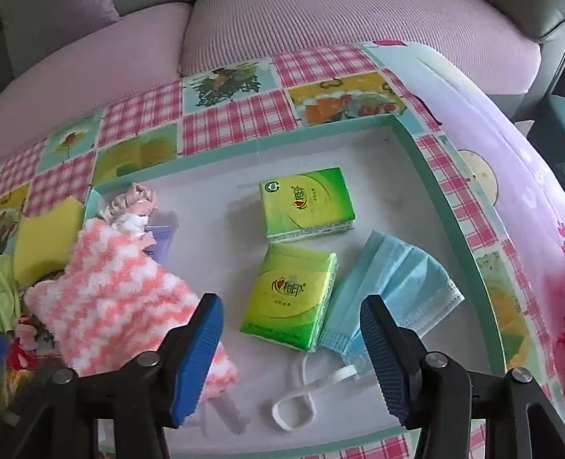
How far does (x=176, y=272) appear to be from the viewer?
231 millimetres

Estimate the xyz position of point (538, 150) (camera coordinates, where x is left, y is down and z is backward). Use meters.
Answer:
(-0.749, -0.225, -0.645)

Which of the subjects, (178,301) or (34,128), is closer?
(178,301)

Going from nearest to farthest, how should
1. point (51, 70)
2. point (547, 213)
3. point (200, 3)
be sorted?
point (547, 213) < point (51, 70) < point (200, 3)

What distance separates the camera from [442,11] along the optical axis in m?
0.437

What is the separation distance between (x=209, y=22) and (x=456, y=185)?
555mm

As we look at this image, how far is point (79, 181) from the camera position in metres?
0.309

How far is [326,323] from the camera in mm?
186

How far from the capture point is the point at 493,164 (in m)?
0.236

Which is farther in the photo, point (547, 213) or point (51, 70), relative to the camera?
point (51, 70)

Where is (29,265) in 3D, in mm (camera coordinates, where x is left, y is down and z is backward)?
(250, 38, -225)

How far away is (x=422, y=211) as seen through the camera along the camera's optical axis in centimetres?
21.8

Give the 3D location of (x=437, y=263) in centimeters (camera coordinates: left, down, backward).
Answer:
(-10.2, 2.3, -18.3)

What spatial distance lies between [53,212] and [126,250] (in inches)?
5.97

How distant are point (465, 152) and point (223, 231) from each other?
0.231 meters

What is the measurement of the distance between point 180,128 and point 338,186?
0.675ft

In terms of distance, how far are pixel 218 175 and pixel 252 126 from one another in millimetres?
74

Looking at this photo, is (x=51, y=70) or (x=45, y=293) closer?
(x=45, y=293)

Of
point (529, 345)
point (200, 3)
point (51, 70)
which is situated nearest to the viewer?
point (529, 345)

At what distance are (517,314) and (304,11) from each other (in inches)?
21.83

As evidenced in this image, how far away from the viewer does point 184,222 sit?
25.3 cm

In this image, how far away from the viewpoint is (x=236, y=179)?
0.266 meters

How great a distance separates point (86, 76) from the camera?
463mm
